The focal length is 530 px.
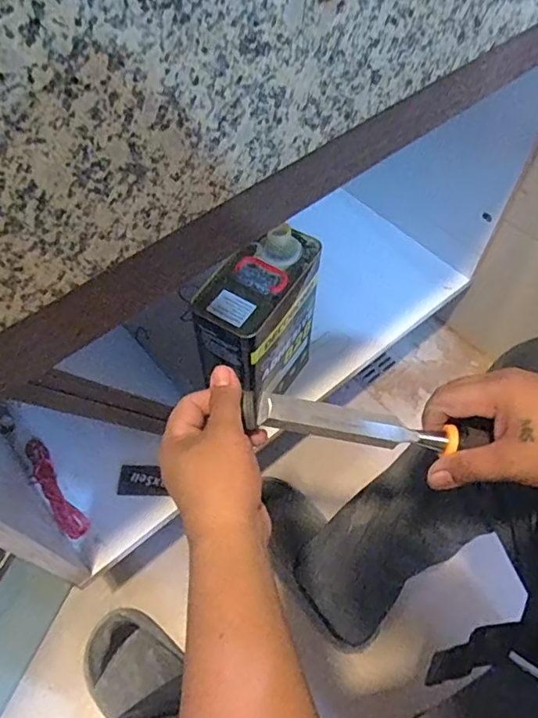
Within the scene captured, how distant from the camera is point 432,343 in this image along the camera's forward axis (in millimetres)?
1059

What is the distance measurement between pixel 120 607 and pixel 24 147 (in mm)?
753

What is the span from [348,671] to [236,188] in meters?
0.697

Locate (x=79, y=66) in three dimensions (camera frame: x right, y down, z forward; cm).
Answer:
(-7.6, -11.6, 21.0)

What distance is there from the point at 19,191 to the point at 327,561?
0.626 meters

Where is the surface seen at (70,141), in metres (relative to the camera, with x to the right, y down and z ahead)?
(-0.086, -0.094, 0.229)

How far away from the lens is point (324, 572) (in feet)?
2.350

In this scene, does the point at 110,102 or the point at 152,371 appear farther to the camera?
the point at 152,371

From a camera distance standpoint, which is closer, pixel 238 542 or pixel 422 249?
pixel 238 542

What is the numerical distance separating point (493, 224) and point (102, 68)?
2.473 ft

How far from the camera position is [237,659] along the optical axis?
0.277 meters

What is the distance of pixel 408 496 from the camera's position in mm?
655

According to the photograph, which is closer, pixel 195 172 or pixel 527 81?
pixel 195 172

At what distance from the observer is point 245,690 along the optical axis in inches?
10.57

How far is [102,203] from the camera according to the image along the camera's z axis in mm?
262

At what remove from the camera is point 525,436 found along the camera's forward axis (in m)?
0.344

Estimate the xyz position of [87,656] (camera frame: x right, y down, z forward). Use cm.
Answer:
(-25.6, 42.1, 74.5)

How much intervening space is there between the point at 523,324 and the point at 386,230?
0.989ft

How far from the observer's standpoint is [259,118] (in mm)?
294

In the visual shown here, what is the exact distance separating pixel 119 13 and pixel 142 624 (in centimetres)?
77.8

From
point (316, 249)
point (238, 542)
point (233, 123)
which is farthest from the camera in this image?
point (316, 249)

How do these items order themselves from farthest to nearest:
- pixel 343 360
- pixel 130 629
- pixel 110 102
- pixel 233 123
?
pixel 343 360
pixel 130 629
pixel 233 123
pixel 110 102

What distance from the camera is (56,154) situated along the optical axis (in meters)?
0.229
